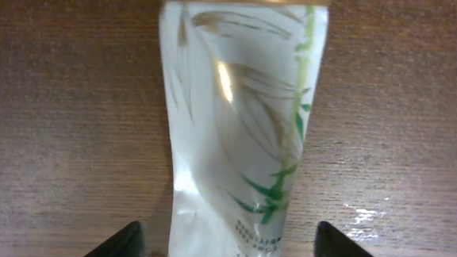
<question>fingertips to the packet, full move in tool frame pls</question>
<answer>Right 0.6 centimeters, then up 6.3 centimeters, then forward 3.0 centimeters.</answer>
